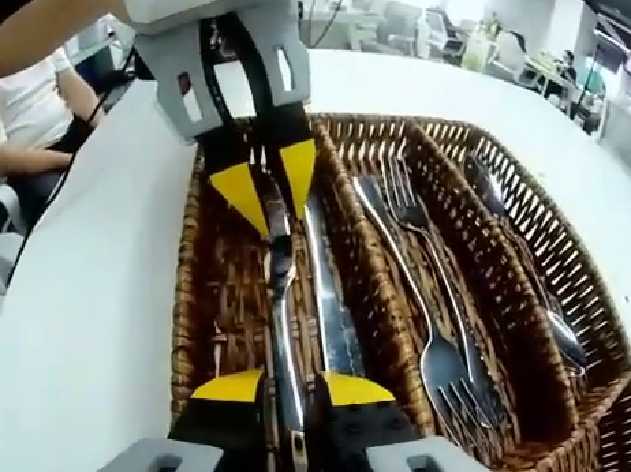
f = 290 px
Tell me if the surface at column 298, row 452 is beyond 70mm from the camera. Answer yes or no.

Yes

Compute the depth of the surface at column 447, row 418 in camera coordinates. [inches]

Its depth is about 4.4in.

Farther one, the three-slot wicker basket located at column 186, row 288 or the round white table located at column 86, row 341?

It's the round white table.

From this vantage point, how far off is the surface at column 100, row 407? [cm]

The camera is 10.5cm from the surface at column 100, row 407.

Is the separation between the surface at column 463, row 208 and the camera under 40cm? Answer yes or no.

Yes

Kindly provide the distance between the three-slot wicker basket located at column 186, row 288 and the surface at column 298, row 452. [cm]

8.8cm or so.

